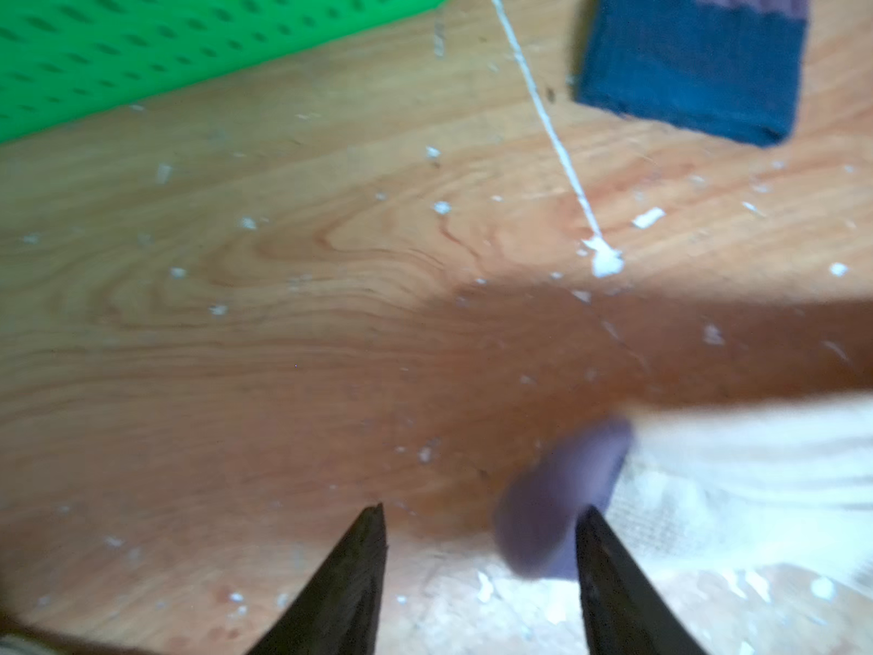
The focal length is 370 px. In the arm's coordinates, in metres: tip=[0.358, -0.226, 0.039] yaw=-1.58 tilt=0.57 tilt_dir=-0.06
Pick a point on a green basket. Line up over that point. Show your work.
Green basket: pixel (45, 62)
Spot straight below the gripper: (472, 494)
Gap right in the picture ≈ -0.105 m
Gap up in the picture ≈ 0.107 m
Picture right, in the arm's axes = (cos(yaw), sin(yaw)) = (cos(-1.58), sin(-1.58)) = (-0.009, -1.000)
Picture up, in the arm's axes = (-sin(yaw), cos(yaw)) = (1.000, -0.009)
Move = gap right · picture right + gap up · picture up = -0.105 · (-0.009, -1.000) + 0.107 · (1.000, -0.009) = (0.108, 0.104) m
New position = tip + move = (0.358, -0.226) + (0.108, 0.104) = (0.466, -0.122) m
Distance to move = √(0.108² + 0.104²) = 0.150 m
Lined up before the move (within 0.02 m)? 0.150 ≥ 0.02, so no
